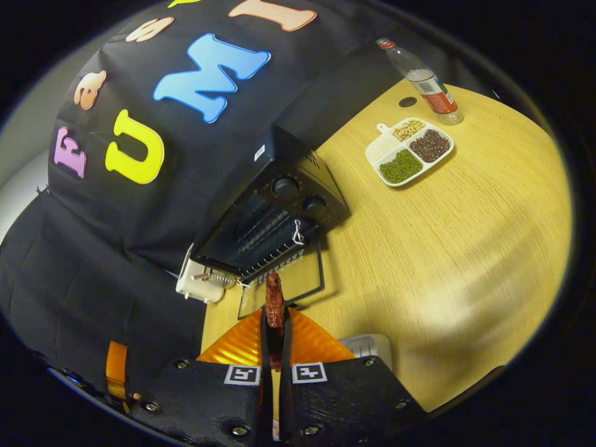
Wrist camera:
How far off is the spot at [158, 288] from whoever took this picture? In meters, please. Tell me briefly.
The camera sees the spot at [158, 288] at a depth of 1.042 metres.
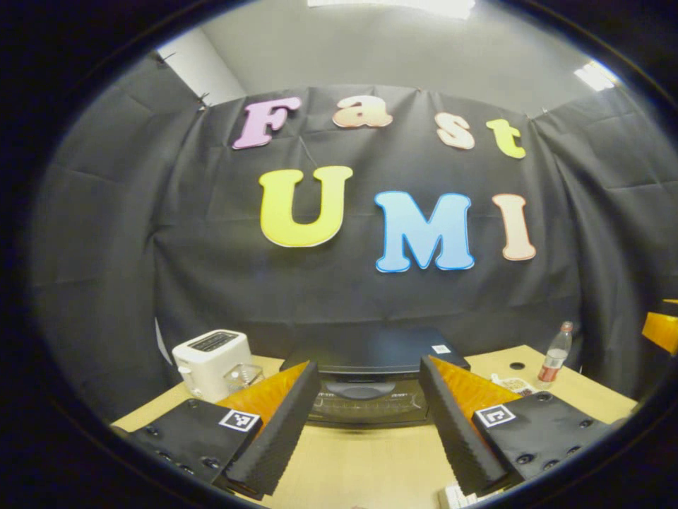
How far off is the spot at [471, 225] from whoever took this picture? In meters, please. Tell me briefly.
The camera sees the spot at [471, 225] at a depth of 0.752 metres.
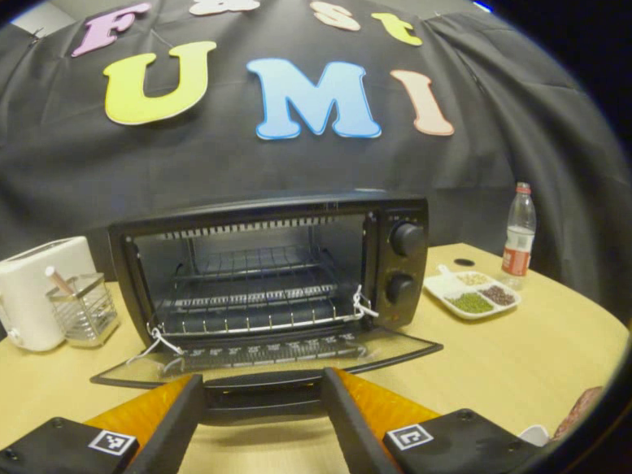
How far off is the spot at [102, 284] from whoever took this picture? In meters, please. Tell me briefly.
The camera sees the spot at [102, 284] at a depth of 0.315 metres.
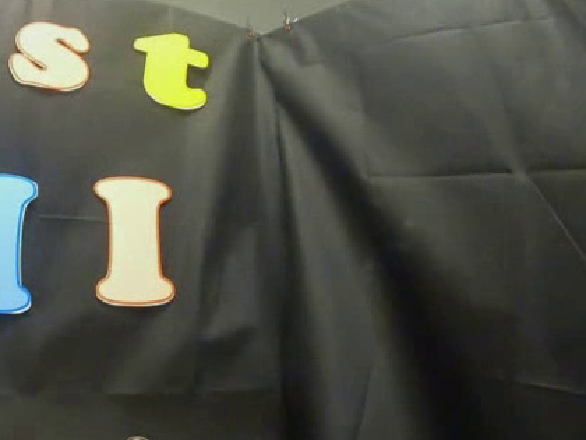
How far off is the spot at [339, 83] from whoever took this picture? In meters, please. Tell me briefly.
The camera sees the spot at [339, 83] at a depth of 1.120 metres.
